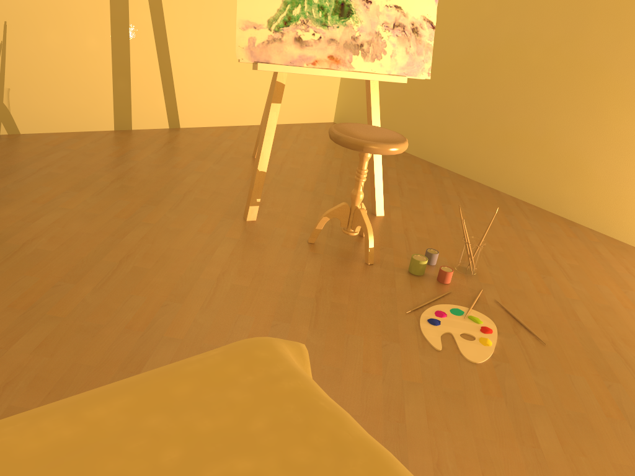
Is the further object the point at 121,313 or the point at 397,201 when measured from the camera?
the point at 397,201

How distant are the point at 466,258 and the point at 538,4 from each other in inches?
75.4

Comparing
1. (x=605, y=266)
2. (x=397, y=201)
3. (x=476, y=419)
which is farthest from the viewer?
(x=397, y=201)

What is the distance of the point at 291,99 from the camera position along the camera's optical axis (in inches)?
180

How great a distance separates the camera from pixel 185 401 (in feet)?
3.04

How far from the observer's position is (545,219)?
3.39 meters

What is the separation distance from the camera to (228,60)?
4.06 metres

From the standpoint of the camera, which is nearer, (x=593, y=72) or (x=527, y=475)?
(x=527, y=475)

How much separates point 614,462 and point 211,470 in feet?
4.21

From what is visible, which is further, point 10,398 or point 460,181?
point 460,181

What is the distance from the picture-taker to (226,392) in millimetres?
961

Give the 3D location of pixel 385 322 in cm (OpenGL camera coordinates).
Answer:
(25, -31, -204)

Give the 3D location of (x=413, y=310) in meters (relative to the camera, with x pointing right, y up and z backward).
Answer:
(0.38, -0.29, -2.15)

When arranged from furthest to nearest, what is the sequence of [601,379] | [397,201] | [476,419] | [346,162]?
[346,162], [397,201], [601,379], [476,419]

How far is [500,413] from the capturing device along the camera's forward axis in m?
1.67

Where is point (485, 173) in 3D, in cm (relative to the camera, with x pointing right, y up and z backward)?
(118, 46, -387)

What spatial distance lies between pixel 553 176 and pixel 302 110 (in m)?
2.14

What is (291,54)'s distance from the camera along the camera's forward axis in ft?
8.23

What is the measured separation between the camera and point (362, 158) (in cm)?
240

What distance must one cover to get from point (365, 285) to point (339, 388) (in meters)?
0.68

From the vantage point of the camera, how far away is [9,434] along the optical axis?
0.81 meters

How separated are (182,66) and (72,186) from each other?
147 cm

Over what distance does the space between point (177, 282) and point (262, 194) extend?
107 centimetres
